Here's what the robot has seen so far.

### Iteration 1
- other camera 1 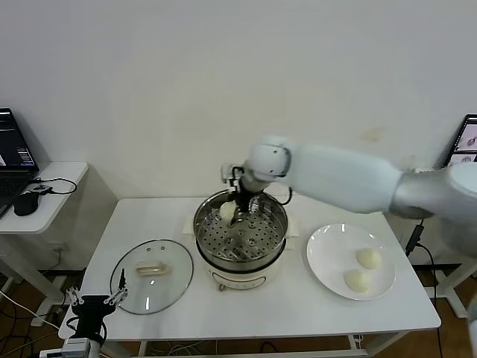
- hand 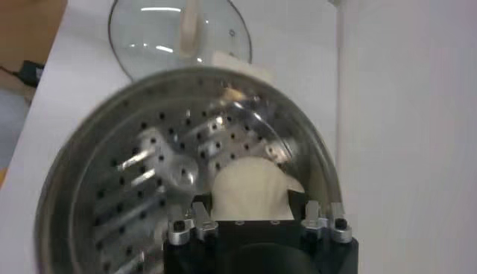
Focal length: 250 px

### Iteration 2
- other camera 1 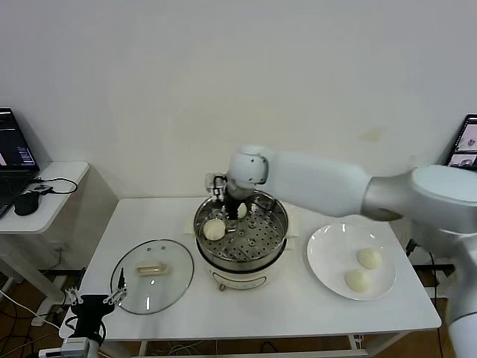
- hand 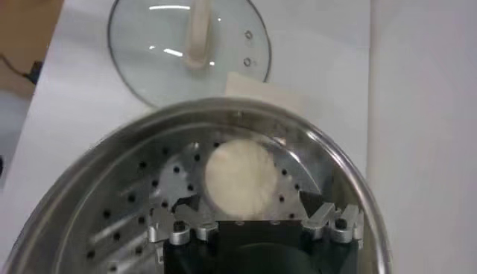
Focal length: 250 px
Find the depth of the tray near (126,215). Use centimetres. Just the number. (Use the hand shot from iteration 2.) 23.3
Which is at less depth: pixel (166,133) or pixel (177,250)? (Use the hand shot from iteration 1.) pixel (177,250)
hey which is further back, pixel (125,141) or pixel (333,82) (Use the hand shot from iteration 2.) pixel (333,82)
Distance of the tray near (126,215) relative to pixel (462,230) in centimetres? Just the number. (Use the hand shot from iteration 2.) 45.6
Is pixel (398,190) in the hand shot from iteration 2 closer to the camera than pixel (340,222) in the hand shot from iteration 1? nope
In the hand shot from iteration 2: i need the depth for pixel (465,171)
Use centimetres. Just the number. 36.6
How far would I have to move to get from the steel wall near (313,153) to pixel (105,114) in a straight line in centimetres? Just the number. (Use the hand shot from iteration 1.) 24.2
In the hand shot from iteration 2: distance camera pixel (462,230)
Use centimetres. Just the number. 35.7
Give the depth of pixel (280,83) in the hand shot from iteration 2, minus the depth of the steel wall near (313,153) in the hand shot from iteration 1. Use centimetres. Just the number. 16.6
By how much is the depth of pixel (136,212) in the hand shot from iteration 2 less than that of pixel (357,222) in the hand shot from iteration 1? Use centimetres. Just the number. 28.0
